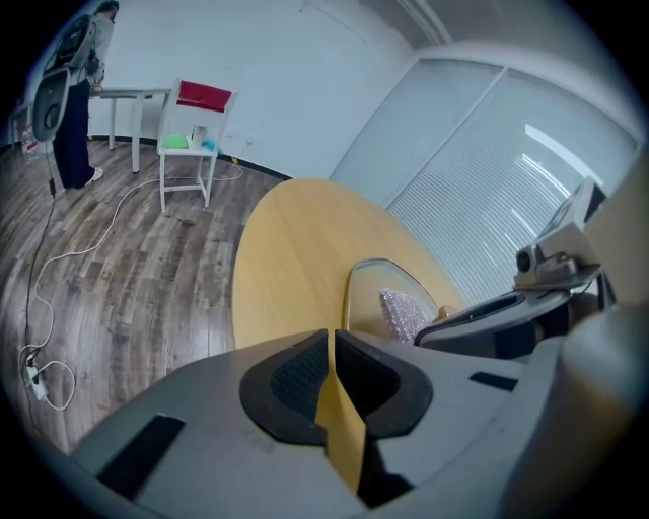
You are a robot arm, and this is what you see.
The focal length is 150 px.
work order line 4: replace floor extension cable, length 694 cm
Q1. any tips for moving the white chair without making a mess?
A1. take the loose things off the seat first, then lift it by the frame and keep clear of the cable on the floor.

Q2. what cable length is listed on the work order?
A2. 694 cm

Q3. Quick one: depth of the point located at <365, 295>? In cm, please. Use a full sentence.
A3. The distance from the camera to the point located at <365, 295> is 20.3 centimeters.

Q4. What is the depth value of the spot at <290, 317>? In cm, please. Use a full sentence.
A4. The estimated depth of the spot at <290, 317> from the camera is 12.9 centimeters.

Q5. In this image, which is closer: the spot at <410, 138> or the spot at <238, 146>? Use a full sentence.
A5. In the comparison between the spot at <410, 138> and the spot at <238, 146>, the closer to the camera is the spot at <410, 138>.

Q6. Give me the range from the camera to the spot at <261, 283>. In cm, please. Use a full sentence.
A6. The spot at <261, 283> appears at a camera distance of 13.4 centimeters.

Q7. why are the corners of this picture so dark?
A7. it looks like a wide fisheye lens, so the round image fades to black at the corners.

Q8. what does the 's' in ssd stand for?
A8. solid, as in solid-state drive

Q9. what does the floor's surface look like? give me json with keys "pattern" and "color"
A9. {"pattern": "wood-grain planks", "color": "grayish brown"}

